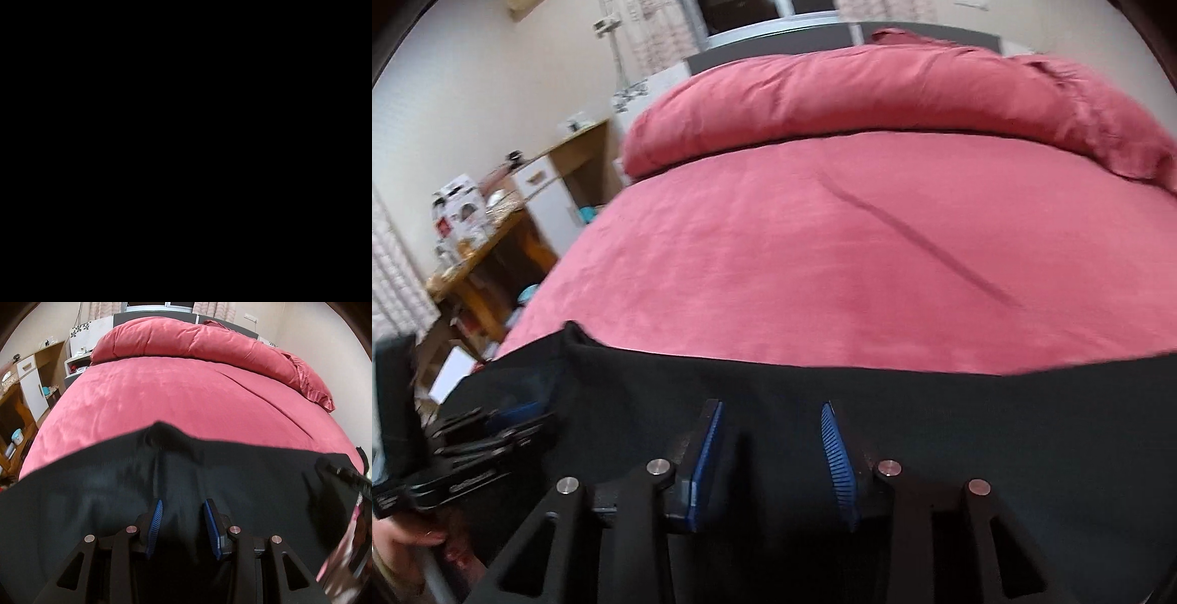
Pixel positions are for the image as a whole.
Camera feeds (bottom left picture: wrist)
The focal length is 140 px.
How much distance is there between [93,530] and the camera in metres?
0.098

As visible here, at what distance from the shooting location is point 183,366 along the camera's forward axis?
411 millimetres

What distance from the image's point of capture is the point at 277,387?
49.7cm

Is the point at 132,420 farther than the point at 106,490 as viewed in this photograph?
Yes

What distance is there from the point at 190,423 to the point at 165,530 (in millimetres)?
165

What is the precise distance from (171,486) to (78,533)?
0.334 ft

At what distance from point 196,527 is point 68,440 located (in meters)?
0.233

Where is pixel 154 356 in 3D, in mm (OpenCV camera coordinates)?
(-130, -489, 496)

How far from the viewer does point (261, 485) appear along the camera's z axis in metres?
0.145

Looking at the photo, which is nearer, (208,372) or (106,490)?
(106,490)

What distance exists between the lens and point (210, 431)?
0.705 ft

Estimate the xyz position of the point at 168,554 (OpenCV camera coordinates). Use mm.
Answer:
(-12, 73, 98)

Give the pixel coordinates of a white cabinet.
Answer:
(28,379)

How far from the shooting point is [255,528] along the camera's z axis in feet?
0.379

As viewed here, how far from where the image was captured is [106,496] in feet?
0.393

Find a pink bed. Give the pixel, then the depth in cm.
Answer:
(174,395), 26.8 cm

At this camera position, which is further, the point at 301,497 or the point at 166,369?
the point at 166,369

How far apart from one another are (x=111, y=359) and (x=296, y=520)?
0.790m

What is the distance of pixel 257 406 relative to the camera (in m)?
0.297

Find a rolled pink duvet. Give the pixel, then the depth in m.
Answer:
[198, 346], 0.460 m
